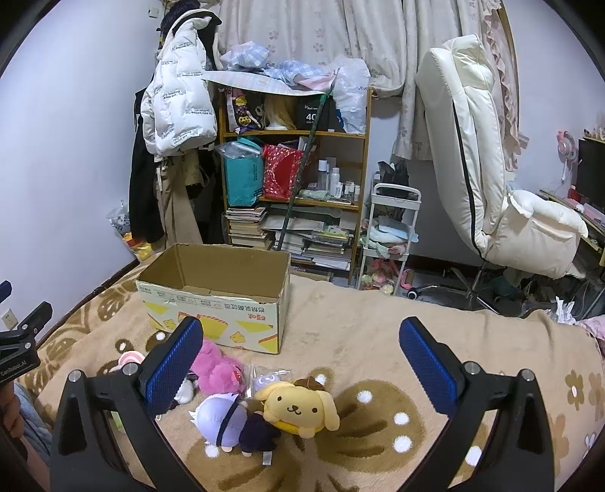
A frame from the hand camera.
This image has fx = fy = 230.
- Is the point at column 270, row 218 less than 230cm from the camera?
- yes
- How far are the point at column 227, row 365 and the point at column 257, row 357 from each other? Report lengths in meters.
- approx. 0.070m
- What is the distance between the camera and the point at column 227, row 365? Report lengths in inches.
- approx. 11.1in
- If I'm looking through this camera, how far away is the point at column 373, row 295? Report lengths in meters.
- approx. 0.506m
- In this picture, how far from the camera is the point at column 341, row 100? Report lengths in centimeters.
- approx. 83.6cm
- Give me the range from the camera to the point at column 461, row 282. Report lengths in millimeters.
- approx. 1134mm
